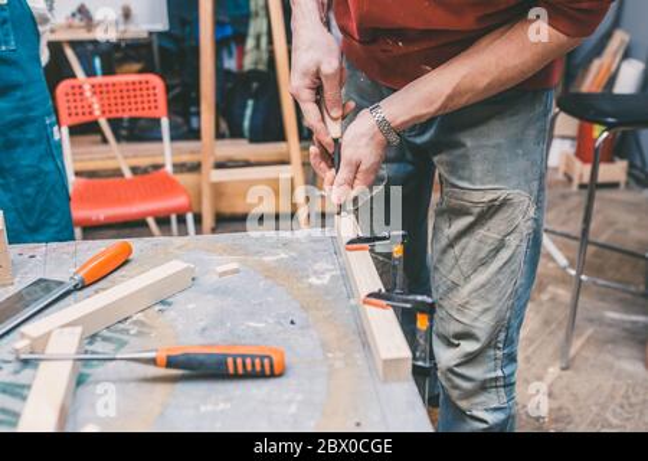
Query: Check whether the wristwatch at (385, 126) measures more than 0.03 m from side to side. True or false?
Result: False
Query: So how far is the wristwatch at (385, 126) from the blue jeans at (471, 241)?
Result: About 0.22 m
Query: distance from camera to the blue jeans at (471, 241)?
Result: About 1.58 m
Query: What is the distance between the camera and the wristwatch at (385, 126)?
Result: About 1.49 m
